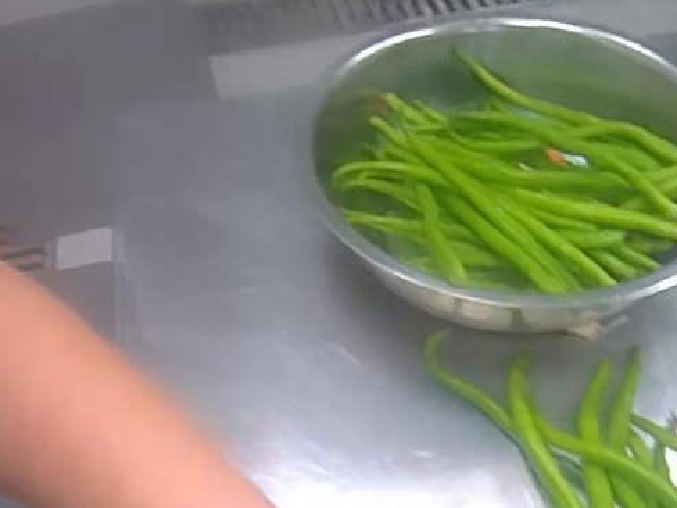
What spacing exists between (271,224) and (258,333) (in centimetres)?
12.0

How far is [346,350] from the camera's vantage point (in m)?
0.682

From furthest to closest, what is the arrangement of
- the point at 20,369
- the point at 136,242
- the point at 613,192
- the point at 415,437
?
the point at 136,242
the point at 613,192
the point at 415,437
the point at 20,369

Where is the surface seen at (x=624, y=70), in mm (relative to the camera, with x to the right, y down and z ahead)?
(298, -190, 839)

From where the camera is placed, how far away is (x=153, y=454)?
29.7cm

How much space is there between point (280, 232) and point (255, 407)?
18.5cm

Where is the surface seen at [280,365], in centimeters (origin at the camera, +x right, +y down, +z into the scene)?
(-5.1, 9.7, 68.3)

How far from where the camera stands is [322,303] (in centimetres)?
71.6

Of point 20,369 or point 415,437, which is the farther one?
point 415,437

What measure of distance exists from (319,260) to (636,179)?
11.29 inches

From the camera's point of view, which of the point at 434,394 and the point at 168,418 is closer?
the point at 168,418

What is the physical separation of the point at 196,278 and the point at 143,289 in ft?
0.161

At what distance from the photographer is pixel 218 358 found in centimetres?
69.4

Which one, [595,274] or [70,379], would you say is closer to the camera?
[70,379]

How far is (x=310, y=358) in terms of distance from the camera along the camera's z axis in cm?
68.3

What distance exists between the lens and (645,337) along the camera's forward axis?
2.236ft

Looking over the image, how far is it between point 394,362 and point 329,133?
11.27 inches

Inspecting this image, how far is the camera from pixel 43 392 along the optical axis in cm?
29.7

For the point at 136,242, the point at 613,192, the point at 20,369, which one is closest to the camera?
the point at 20,369

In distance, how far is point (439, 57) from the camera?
33.64 inches

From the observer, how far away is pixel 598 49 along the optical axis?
0.828 meters

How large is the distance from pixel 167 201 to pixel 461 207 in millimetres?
305

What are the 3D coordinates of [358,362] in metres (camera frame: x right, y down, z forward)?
(0.017, 0.093, 0.672)
